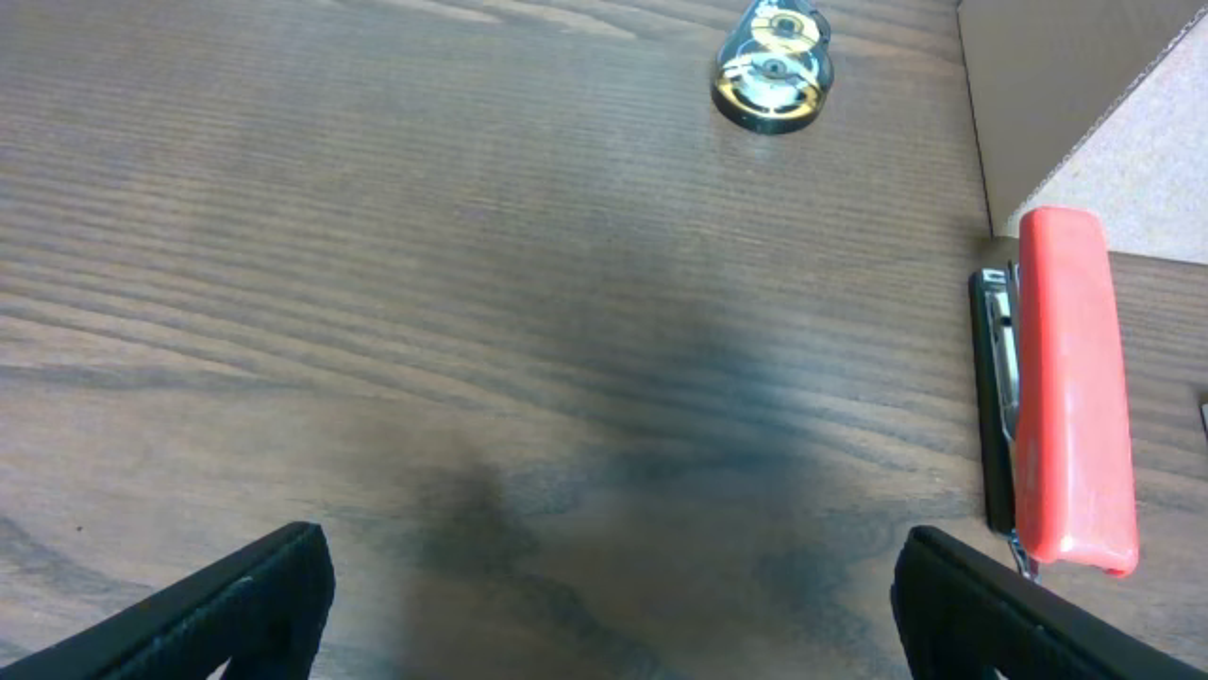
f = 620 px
Should a rope on the red stapler be pulled leftwards to centre it in the frame?
A. no
B. yes
-> B
If the image is split into two equal columns numbered 0 and 1 from the right, which holds the red stapler, column 1 or column 0?
A. column 0
B. column 1
-> A
